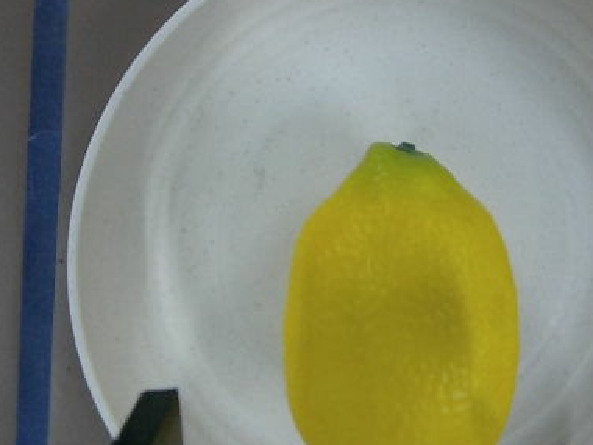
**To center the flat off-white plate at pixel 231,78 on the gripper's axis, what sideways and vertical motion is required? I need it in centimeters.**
You'd move 4.6 centimeters left and 6.9 centimeters up.

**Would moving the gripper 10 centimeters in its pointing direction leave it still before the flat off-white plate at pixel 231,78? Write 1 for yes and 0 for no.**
0

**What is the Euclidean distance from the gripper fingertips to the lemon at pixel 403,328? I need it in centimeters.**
1.7 centimeters away.

